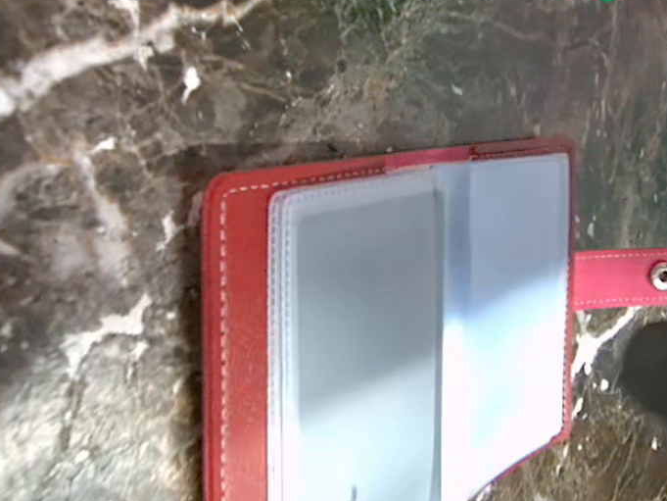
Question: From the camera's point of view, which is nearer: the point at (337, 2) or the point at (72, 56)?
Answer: point at (72, 56)

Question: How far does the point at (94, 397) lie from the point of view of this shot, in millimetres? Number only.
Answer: 130

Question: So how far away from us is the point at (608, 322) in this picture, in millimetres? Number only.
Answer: 291

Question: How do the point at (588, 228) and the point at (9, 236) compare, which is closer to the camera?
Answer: point at (9, 236)

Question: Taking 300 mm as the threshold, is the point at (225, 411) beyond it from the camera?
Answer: Nope

